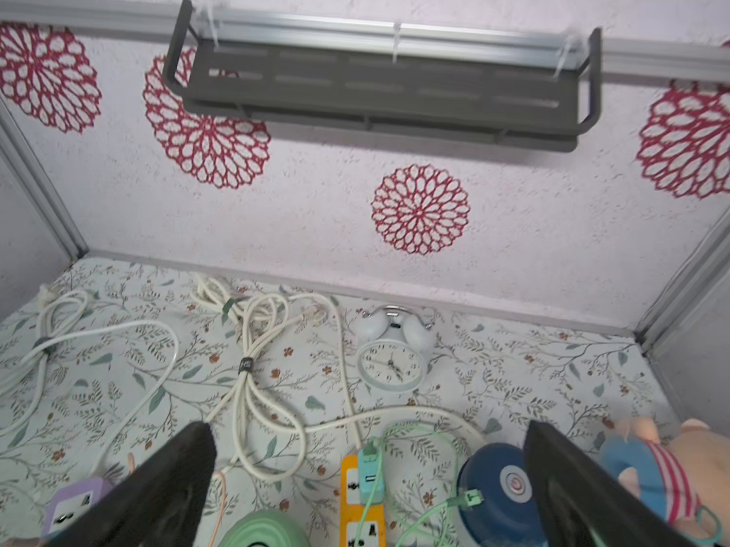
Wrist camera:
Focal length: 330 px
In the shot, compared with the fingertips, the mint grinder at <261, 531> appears lower.
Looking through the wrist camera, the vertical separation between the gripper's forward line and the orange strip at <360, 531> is 0.32 m down.
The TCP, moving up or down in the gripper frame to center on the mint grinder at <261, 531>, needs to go 0.24 m down.
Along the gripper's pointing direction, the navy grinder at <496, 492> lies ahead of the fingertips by 0.12 m.
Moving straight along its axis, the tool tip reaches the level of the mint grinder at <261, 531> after 0.09 m.
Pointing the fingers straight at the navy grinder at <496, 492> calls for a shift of 0.12 m right and 0.24 m down.
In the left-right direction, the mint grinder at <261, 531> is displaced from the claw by 0.10 m left.
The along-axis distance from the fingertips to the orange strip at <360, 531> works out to 0.13 m.
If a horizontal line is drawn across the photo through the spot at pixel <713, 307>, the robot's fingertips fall below it.
